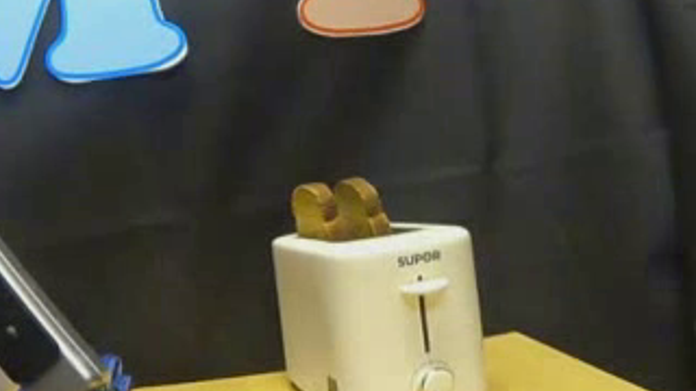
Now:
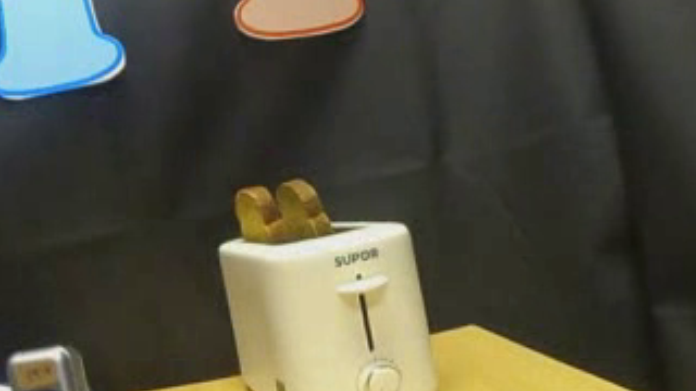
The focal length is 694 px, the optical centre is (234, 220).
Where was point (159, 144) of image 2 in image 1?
[216, 135]
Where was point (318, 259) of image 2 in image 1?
[381, 258]
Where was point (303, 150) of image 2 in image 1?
[359, 149]
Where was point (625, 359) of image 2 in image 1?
[668, 373]
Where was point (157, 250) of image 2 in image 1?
[208, 242]
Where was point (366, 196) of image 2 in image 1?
[419, 198]
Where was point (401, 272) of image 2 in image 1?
[460, 275]
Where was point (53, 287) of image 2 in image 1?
[101, 273]
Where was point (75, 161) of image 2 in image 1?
[130, 148]
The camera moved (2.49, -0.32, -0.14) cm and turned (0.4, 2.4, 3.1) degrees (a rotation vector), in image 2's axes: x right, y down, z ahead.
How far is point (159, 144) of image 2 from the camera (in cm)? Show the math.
In image 1: (216, 135)
Lens distortion: too large to triangulate
Estimated depth ~ 75.0 cm
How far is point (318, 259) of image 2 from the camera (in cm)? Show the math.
In image 1: (381, 258)
Lens distortion: small
Without the rotation = (381, 258) rotated by (-0.4, -2.4, -3.1) degrees = (353, 255)
Shift in x = 353 - 318 = 35 px
Pixels from centre = 353 - 234 = 119 px
Depth = (focal length * move right - pixels from centre * move ahead) / shift = (694 * 2.49 - 119 * (-0.14)) / 35 = (1728.06 - (-16.66)) / 35 = 1744.72 / 35 = 49.8 cm
